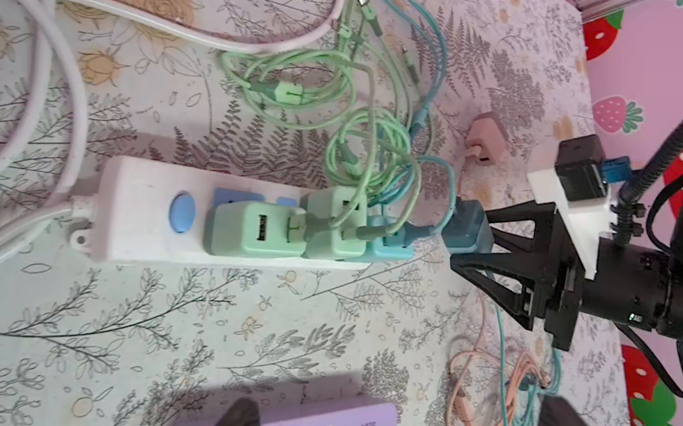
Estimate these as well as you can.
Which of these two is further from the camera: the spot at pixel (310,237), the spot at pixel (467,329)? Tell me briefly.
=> The farther one is the spot at pixel (467,329).
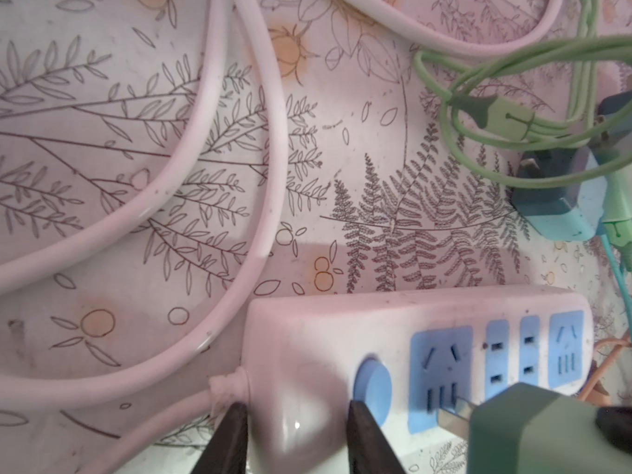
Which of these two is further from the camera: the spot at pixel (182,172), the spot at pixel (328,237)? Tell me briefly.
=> The farther one is the spot at pixel (328,237).
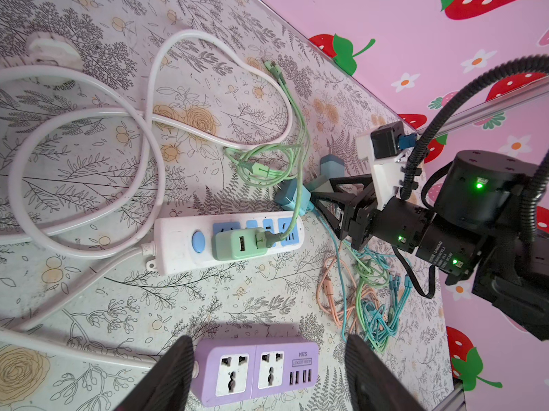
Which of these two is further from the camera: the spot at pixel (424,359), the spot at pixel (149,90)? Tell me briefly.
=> The farther one is the spot at pixel (424,359).
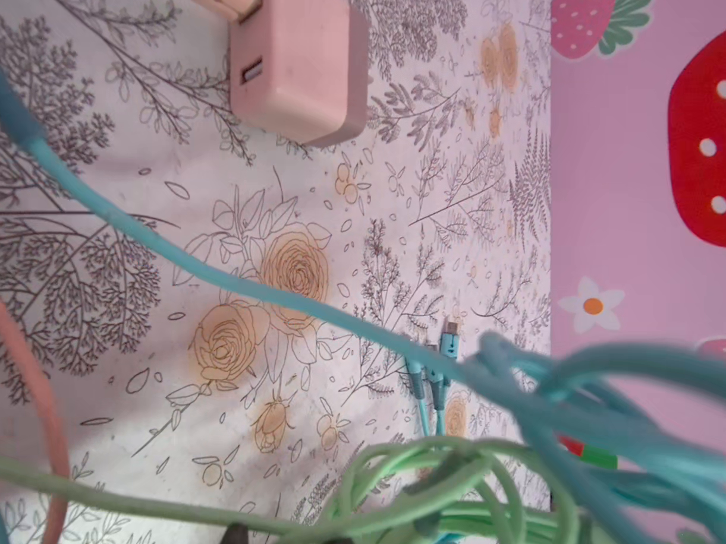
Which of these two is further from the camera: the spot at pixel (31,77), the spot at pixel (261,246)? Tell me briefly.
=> The farther one is the spot at pixel (261,246).
